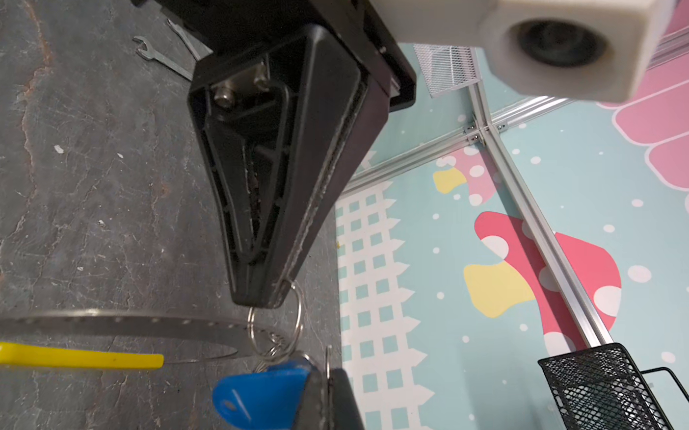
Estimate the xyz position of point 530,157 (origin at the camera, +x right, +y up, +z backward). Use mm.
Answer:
(406, 120, -744)

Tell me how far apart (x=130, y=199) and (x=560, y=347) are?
0.645m

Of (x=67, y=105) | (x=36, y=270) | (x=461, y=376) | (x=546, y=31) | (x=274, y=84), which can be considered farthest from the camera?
(x=461, y=376)

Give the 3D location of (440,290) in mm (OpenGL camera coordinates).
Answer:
(193, -141, -684)

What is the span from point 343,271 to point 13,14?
68.1 cm

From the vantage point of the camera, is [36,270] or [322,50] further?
[36,270]

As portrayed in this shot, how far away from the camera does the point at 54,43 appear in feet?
1.036

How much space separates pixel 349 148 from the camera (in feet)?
0.367

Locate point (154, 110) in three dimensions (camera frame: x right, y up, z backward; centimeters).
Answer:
(-24.7, 12.7, -41.2)

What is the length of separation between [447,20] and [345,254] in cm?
75.3

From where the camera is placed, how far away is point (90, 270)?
0.284 m

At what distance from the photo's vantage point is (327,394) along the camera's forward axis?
0.082m

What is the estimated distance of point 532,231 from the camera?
2.072 ft

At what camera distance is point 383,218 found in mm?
842

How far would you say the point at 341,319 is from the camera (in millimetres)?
748

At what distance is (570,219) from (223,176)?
0.702 metres

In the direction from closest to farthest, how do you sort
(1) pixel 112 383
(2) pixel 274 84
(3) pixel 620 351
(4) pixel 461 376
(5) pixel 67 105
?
(2) pixel 274 84 < (1) pixel 112 383 < (5) pixel 67 105 < (3) pixel 620 351 < (4) pixel 461 376

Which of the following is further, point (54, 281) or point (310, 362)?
point (54, 281)

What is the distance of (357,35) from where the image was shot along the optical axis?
0.104 m

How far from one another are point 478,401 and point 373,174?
1.771 ft

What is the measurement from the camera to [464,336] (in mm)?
618

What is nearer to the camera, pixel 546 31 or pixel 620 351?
pixel 546 31

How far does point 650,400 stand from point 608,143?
0.502 metres
